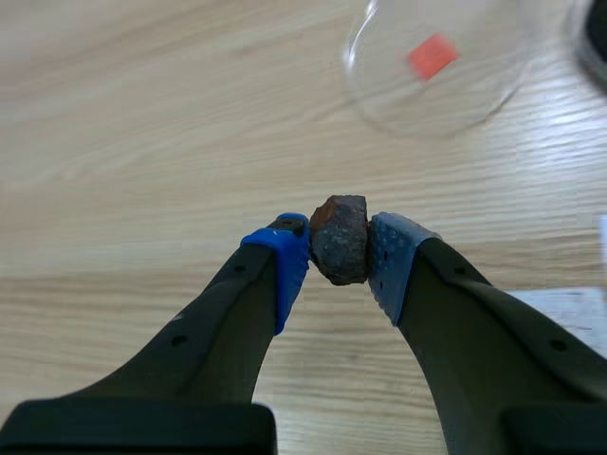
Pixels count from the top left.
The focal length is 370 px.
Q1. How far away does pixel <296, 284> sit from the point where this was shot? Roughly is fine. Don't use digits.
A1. Thirteen centimetres

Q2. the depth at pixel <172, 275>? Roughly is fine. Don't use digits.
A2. Twenty-four centimetres

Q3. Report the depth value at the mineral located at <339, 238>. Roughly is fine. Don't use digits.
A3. Thirteen centimetres

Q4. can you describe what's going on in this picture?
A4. a gripper with black fingers and blue tips is pinching a small dark, rough lump above a light wooden surface. behind it there's a clear round dish with a small red square in it, plus something dark at the top right. a pale white piece is partly visible at the right.

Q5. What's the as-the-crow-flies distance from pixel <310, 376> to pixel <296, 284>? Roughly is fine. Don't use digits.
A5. Eight centimetres

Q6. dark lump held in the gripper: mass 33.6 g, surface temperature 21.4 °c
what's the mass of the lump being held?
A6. 33.6 g

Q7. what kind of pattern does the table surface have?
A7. streaky wood grain

